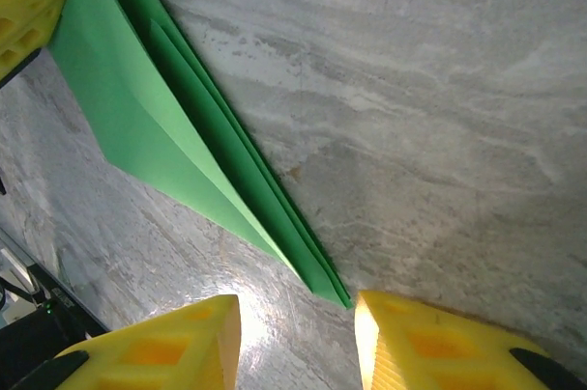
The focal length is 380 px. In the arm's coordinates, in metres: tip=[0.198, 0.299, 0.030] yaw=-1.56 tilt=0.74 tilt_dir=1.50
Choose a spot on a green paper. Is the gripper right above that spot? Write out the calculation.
Green paper: at (162, 123)
Going straight down, the gripper lands at: (331, 283)
Error right in the picture ≈ -0.072 m
Error up in the picture ≈ 0.034 m
Picture right, in the arm's axes = (cos(yaw), sin(yaw)) = (cos(-1.56), sin(-1.56)) = (0.011, -1.000)
Picture up, in the arm's axes = (-sin(yaw), cos(yaw)) = (1.000, 0.011)
Move = error right × picture right + error up × picture up = -0.072 × (0.011, -1.000) + 0.034 × (1.000, 0.011) = (0.033, 0.072) m
Target = tip + move = (0.198, 0.299) + (0.033, 0.072) = (0.231, 0.371) m
Distance to move = √(0.033² + 0.072²) = 0.079 m
Lined up (within 0.02 m)? 0.079 ≥ 0.02, so no
